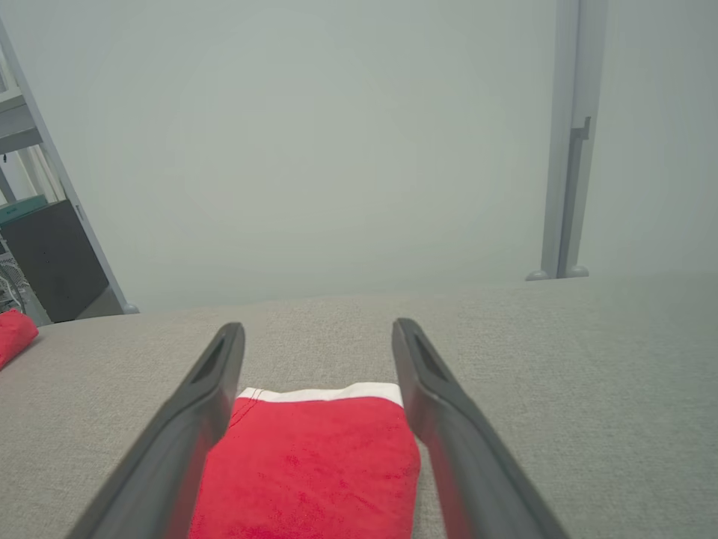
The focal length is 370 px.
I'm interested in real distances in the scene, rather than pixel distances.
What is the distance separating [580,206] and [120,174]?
35.05 inches

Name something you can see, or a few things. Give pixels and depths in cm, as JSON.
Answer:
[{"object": "dark box", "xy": [51, 257], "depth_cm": 141.3}, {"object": "folded garment", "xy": [315, 463], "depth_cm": 18.7}]

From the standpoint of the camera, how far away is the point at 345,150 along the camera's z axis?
68.8cm

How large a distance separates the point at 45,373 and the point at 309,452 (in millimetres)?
381

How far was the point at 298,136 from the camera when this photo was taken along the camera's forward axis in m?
0.685

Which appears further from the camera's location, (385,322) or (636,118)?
(636,118)

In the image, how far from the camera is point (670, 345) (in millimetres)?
312

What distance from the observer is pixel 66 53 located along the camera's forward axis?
25.75 inches

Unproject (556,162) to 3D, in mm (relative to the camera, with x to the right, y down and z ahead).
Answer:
(325, -176, 669)

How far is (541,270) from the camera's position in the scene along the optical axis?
74.4cm

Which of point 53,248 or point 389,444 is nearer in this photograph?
point 389,444

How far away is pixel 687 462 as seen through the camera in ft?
0.704

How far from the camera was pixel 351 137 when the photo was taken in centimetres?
67.8

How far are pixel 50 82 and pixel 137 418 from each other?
29.93 inches

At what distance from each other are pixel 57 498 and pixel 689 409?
1.421 ft

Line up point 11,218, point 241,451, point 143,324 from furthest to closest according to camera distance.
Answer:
point 11,218
point 143,324
point 241,451

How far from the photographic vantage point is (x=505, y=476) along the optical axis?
6.1cm

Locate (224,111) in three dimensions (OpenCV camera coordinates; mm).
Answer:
(-249, -290, 676)
